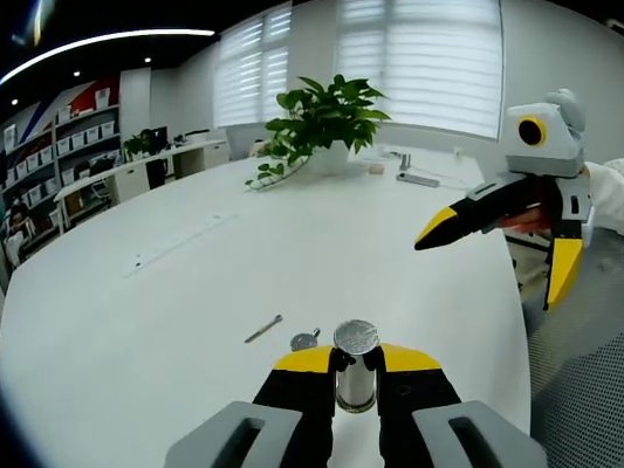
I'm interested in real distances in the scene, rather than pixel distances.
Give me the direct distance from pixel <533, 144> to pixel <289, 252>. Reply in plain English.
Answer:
Approximately 0.358 metres.
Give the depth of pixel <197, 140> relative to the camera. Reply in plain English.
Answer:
3.155 metres from the camera.
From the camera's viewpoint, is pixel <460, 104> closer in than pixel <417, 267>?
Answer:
no
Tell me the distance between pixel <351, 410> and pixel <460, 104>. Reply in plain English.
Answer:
I'd say 2.413 metres.
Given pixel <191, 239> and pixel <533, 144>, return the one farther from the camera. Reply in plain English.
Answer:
Pixel <191, 239>, I'd say.
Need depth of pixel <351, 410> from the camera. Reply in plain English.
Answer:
0.123 metres.
